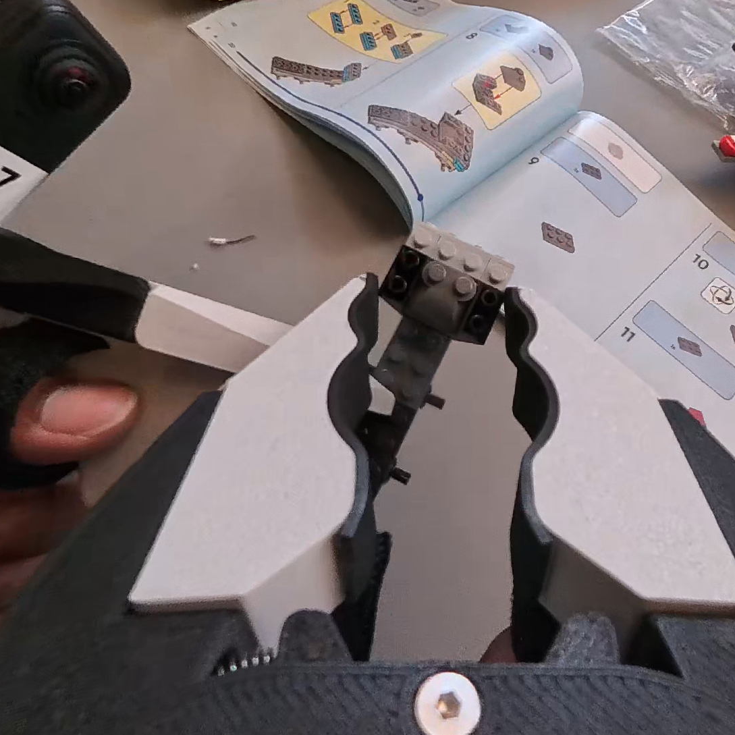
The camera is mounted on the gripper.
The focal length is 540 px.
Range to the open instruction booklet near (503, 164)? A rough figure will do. Roughly 27 cm.
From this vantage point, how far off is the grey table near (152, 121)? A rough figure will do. About 30 cm.
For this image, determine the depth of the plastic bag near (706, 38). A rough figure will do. That's 30 cm.
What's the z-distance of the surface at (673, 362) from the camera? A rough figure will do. Depth: 23 cm.
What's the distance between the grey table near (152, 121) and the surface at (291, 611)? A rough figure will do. About 30 cm, straight-line.
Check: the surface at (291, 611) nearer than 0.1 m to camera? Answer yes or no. Yes.
